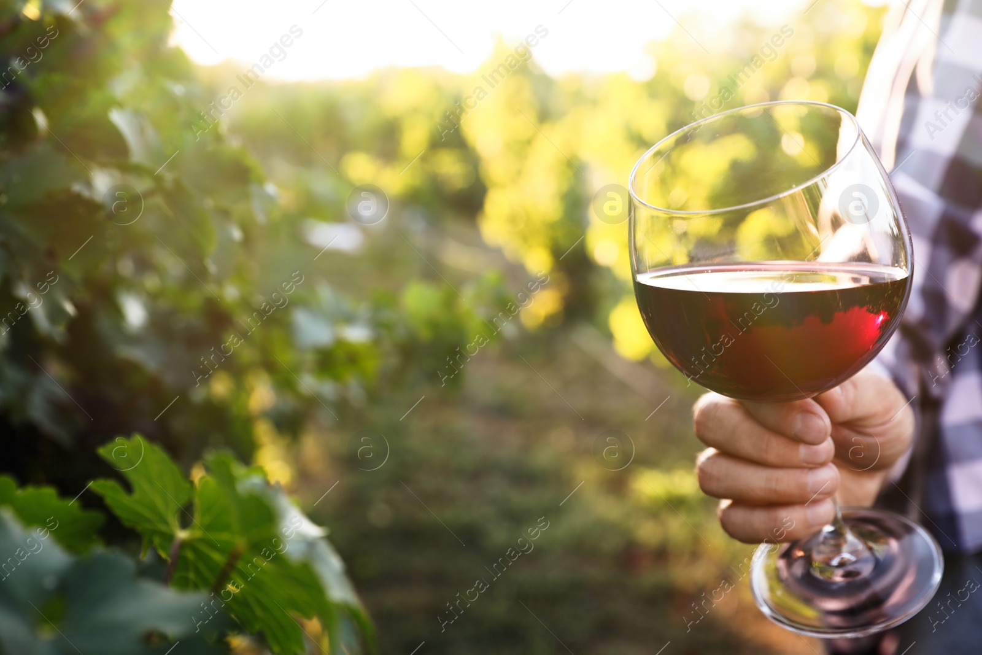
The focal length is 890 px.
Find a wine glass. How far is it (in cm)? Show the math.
Pixel: (785, 321)
Edges: (734, 109), (860, 635)
Apparent span = sqrt((860 - 734)^2 + (635 - 109)^2) = 541 px
Physical span: about 20.0 cm
Depth = focal length * physical span / apparent span = 890 * 20.0 / 541 = 32.9 cm
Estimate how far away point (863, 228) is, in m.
0.314
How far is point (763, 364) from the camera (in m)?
0.315
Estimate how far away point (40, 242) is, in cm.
36.7
